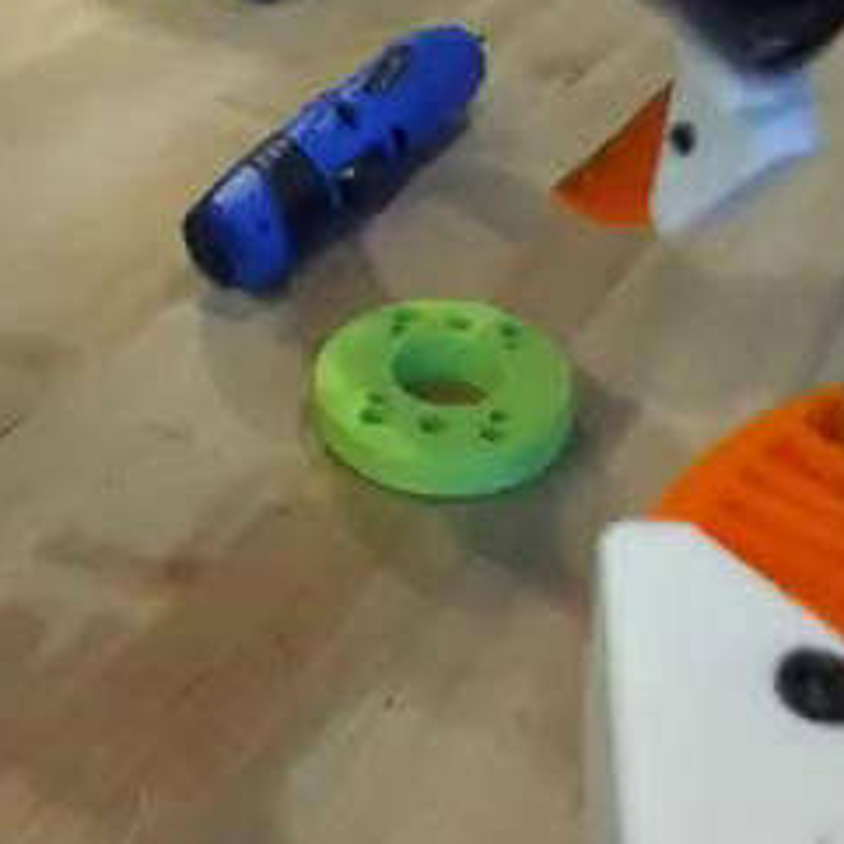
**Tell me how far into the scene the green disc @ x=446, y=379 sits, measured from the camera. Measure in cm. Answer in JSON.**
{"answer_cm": 45.6}

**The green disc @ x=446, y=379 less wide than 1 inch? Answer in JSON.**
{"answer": false}

